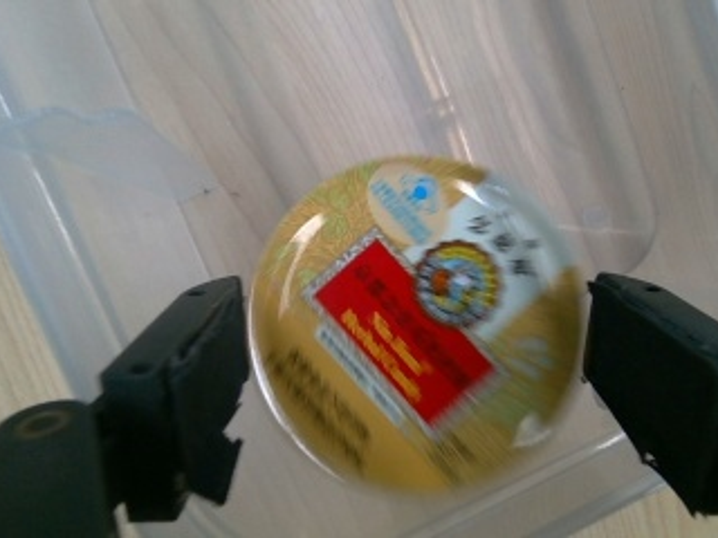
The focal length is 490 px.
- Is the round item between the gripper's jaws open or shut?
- Shut
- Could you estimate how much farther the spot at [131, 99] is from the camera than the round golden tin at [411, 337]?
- around 8.5cm
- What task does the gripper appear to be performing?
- Grasping a round tin
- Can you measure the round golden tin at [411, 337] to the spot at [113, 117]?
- around 14.2cm
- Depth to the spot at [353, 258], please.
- around 8.7cm
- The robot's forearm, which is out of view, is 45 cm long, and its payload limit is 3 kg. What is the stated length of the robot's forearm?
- The stated length of the robot's forearm is 45 cm.
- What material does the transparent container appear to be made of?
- Clear plastic
